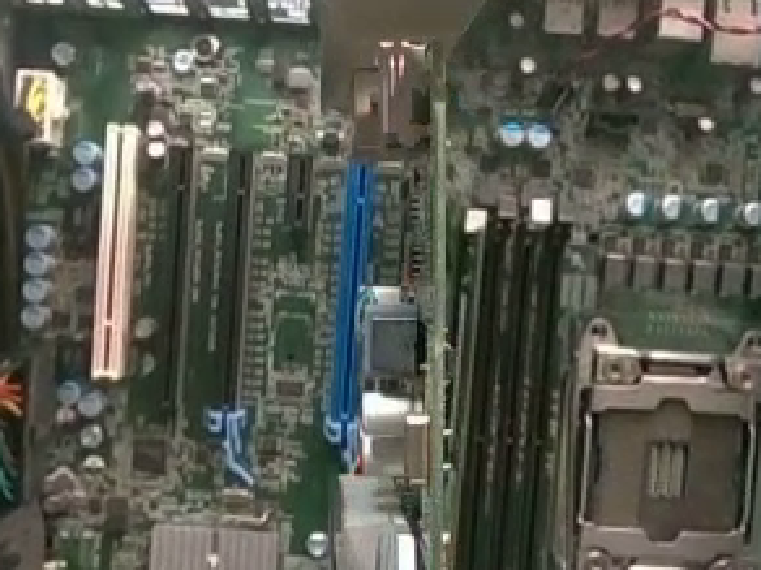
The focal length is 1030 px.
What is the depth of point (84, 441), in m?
0.358
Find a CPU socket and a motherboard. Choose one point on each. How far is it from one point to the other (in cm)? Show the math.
CPU socket: at (663, 488), depth ~ 36.2 cm
Motherboard: at (668, 240), depth ~ 35.9 cm
Gap in the image plane ~ 8.7 cm
Depth gap = 36.2 - 35.9 = 0.3 cm
Straight-line distance = sqrt(gap in the image plane**2 + depth gap**2) = sqrt(8.7**2 + 0.3**2) = 8.7 cm
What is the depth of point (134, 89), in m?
0.355
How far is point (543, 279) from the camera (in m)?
0.356
